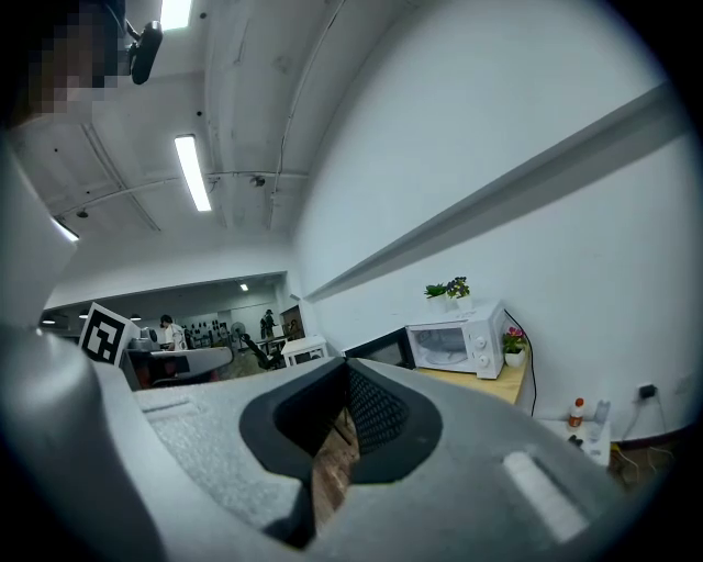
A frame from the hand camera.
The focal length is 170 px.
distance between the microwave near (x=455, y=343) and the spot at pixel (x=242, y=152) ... 2.86 m
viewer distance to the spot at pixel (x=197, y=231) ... 2.61 m
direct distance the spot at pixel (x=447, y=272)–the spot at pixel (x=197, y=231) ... 4.16 m
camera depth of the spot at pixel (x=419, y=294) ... 1.13 m
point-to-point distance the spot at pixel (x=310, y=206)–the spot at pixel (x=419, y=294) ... 1.92 m
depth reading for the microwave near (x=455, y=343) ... 0.83 m
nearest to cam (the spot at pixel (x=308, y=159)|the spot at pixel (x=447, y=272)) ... the spot at pixel (x=447, y=272)
